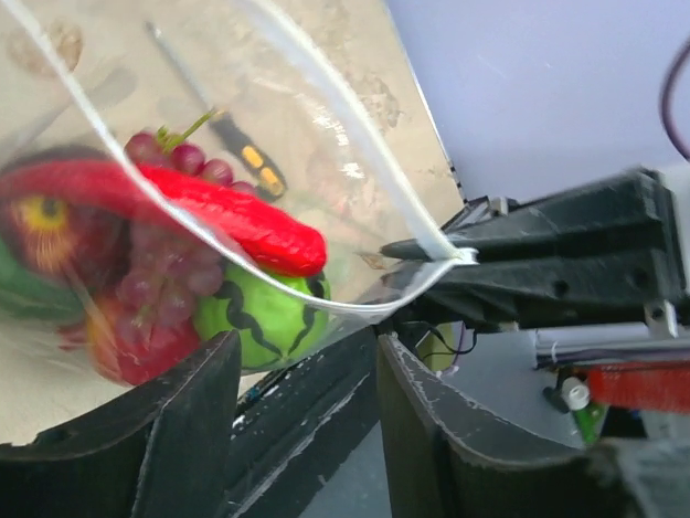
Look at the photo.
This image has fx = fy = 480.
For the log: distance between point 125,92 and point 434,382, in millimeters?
398

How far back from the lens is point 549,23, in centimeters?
67

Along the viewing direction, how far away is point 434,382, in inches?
4

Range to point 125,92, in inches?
16

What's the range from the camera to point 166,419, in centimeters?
8

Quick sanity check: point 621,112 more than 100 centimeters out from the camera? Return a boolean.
false

